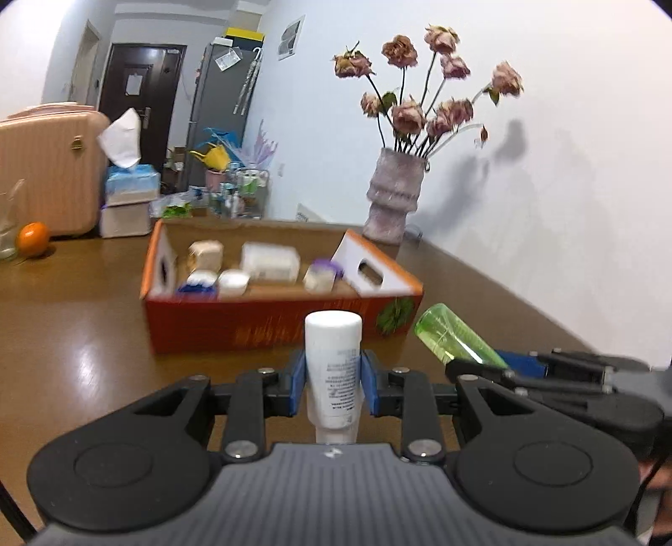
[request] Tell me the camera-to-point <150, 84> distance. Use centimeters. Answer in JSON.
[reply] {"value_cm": 318}
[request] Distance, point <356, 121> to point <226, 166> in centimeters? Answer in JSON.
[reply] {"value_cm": 135}
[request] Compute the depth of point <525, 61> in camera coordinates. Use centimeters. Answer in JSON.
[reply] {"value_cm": 56}
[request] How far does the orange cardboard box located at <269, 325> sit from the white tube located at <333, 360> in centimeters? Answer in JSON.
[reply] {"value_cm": 19}
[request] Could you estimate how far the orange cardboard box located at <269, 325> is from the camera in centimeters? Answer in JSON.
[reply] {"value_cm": 30}
